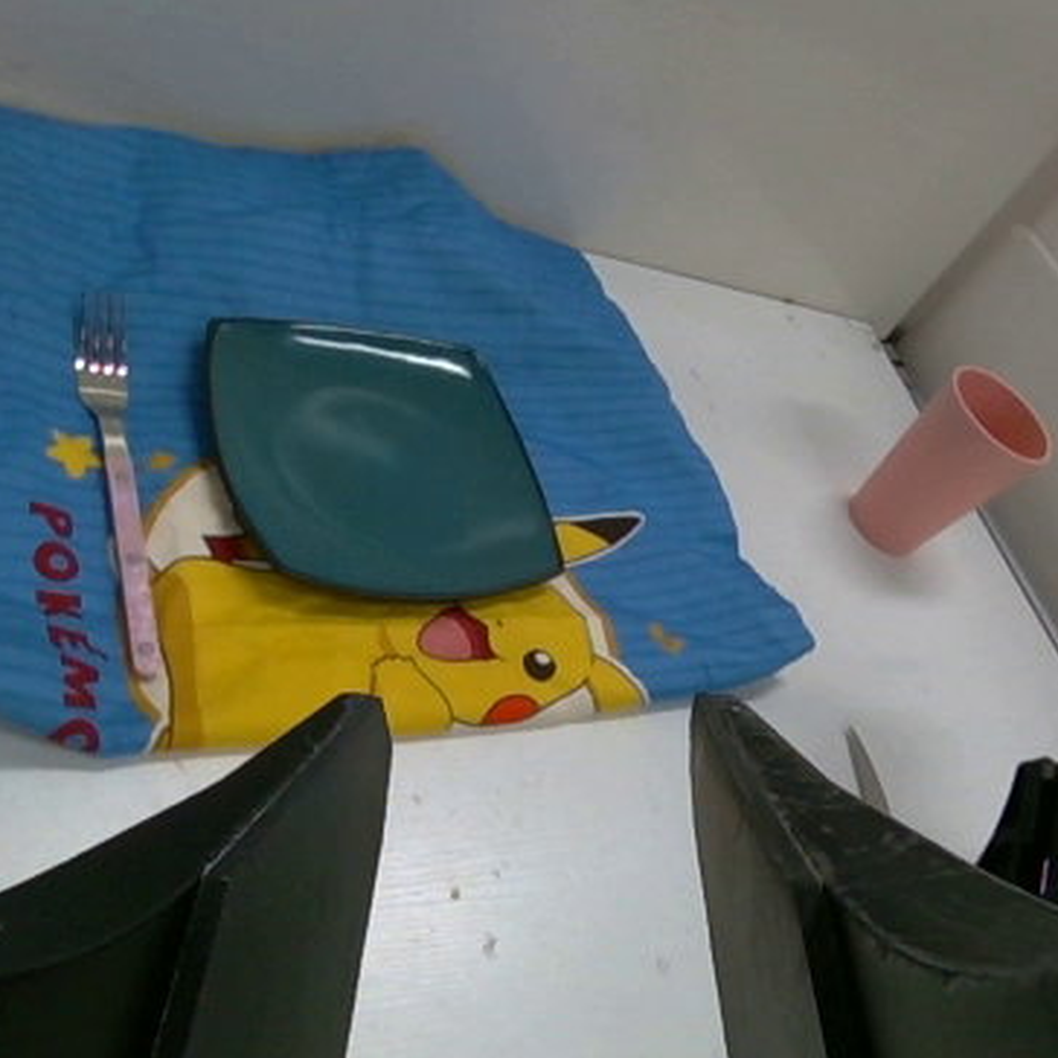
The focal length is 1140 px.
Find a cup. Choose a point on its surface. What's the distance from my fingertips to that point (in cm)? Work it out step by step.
Where the fingertips would meet: at (532, 713), depth: about 14.9 cm
Cup: at (972, 443), depth: about 74.9 cm
Forward = object depth - fingertip depth = 74.9 - 14.9 = 60.0 cm
Right of the fingertips: about 26.6 cm
Down from the fingertips: about -11.3 cm
Distance = sqrt(forward^2 + right^2 + down^2) = sqrt(60.0^2 + 26.6^2 + (-11.3)^2) = 66.6 cm
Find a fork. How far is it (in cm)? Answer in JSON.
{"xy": [100, 326], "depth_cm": 56.2}
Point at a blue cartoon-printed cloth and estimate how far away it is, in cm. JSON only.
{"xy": [24, 210], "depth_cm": 56.4}
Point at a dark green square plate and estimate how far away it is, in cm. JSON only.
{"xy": [379, 472], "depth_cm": 59.6}
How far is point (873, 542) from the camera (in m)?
0.838
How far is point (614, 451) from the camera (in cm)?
72.2
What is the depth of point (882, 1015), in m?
0.060
